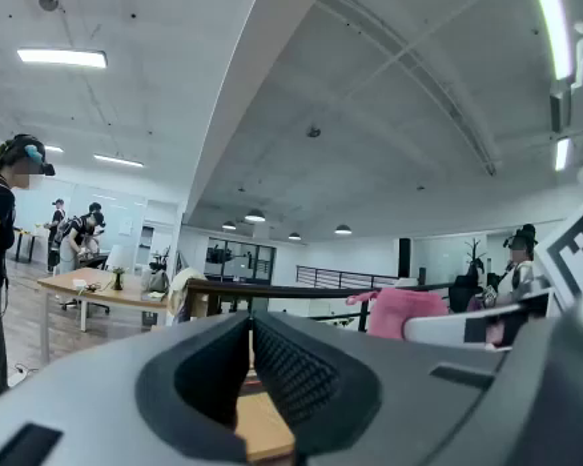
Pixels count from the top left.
(1) What's the distance from my viewpoint to the point at <353, 135>, in metres?
Solution: 3.39
(2) is the point at <208, 382> more distant from the lens than the point at <248, 253>
Yes or no?
Solution: No
(3) Q: distance between the point at <238, 223> and the point at <361, 242>, in metres?
Solution: 4.15
(4) Give me the depth of the point at <238, 223>. (Unit: metres)
Solution: 6.48
